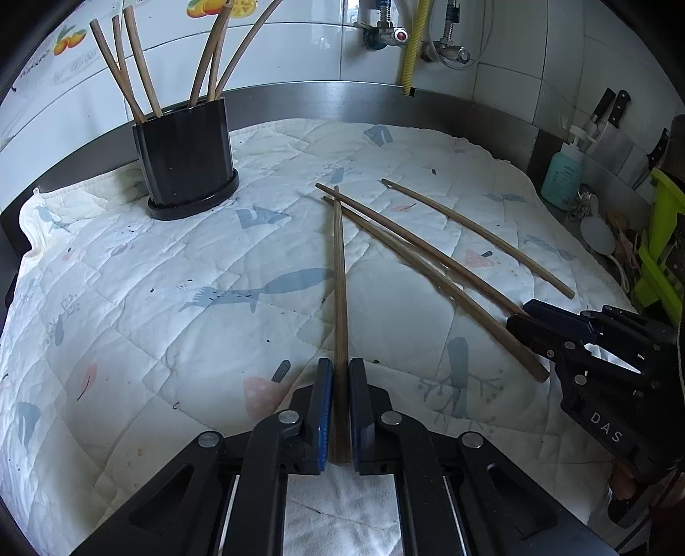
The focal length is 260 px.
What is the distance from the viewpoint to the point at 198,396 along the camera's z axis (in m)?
0.112

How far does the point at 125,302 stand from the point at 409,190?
28.7 centimetres

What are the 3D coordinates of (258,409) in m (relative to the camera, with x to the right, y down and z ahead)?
(-0.040, 0.053, 0.111)

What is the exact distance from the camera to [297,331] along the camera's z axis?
14.2cm

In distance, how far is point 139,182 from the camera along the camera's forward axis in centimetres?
25.8

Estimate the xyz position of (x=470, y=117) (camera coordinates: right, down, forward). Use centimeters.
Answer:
(27.9, -39.2, 42.6)

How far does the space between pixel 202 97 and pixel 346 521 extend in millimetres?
441

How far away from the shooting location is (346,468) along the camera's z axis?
95 millimetres

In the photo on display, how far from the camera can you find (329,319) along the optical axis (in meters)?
0.149

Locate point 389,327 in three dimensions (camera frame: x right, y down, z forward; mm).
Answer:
(26, 17, 146)

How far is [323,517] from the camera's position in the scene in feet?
0.262

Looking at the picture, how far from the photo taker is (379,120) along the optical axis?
1.207ft

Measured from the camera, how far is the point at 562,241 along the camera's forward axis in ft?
0.774

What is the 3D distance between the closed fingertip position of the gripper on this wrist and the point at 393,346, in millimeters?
29

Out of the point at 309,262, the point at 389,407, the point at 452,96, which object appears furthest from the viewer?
the point at 452,96

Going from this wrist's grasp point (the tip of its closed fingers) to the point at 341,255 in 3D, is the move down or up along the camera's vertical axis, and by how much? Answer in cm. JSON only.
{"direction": "up", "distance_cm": 6.3}

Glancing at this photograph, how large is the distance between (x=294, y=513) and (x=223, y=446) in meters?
0.050

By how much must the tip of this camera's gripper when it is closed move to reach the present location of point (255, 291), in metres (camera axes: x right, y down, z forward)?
(-0.055, -0.039, 0.031)

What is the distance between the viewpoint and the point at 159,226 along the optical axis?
0.213m

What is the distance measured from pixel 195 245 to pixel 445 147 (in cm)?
40.8

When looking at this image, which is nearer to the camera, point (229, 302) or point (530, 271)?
point (229, 302)

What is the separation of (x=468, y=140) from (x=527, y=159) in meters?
0.157

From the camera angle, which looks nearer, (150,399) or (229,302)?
(150,399)

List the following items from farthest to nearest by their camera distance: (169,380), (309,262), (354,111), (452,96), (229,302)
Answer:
(452,96)
(354,111)
(309,262)
(229,302)
(169,380)

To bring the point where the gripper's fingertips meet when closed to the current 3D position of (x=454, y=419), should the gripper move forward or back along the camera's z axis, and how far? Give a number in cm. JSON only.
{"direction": "back", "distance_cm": 2.0}

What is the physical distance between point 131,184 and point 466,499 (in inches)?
17.19
